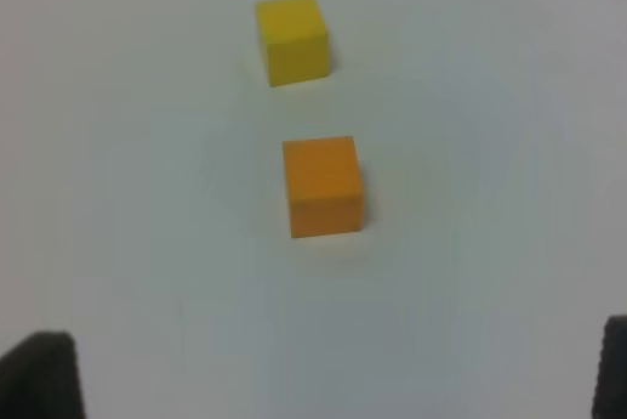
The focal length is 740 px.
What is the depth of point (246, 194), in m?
0.434
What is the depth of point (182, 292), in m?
0.394
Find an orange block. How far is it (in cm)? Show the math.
Position in the image: (323, 187)
Edge pixels: (320, 139), (329, 235)
Span in the image = sqrt((329 - 320)^2 + (235 - 139)^2) = 96 px
Real span: about 5.4 cm
Distance from the camera = focal length * real span / span in the image = 740 * 5.4 / 96 = 41.6 cm
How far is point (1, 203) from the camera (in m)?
0.428
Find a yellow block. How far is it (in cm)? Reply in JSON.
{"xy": [292, 38], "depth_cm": 46.0}
